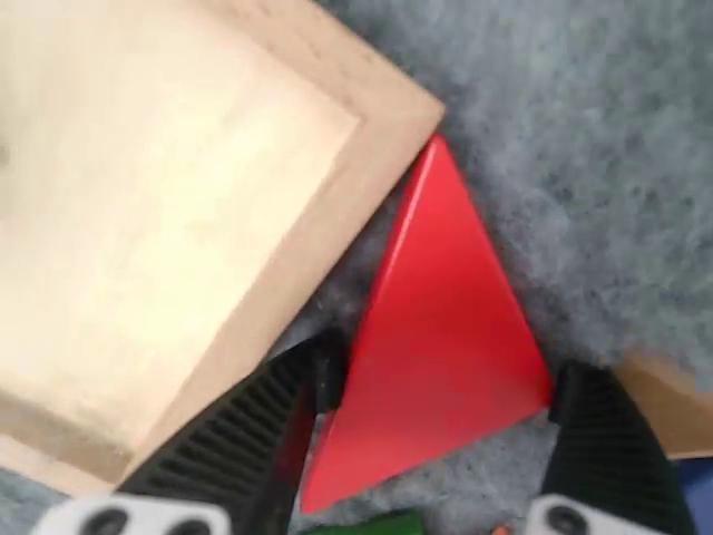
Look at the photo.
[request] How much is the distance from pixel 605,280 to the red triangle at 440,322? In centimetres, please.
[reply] 3.7 centimetres or so.
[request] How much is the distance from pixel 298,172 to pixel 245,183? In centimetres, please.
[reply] 1.1 centimetres or so.
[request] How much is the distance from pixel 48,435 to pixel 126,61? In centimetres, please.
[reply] 8.7 centimetres or so.
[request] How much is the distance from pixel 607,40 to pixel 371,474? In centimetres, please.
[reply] 10.4 centimetres or so.
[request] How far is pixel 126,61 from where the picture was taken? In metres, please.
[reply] The camera is 0.091 metres from pixel 126,61.
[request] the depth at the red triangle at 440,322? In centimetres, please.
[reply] It's about 10.4 centimetres away.
